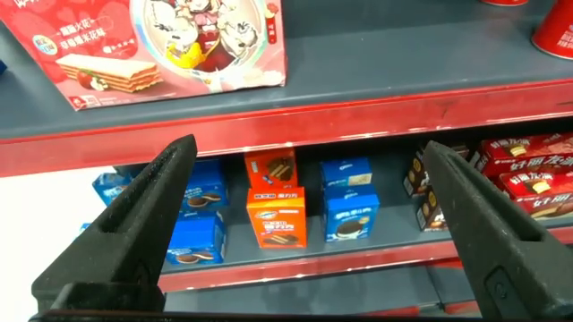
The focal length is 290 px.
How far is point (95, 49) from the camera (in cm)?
24.5
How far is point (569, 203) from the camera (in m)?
0.588
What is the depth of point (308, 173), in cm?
69.9
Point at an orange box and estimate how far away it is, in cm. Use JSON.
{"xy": [275, 205], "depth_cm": 48.5}
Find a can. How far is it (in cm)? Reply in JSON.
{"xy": [551, 39], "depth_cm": 31.1}
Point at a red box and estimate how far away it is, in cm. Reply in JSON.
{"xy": [124, 52], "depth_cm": 24.9}
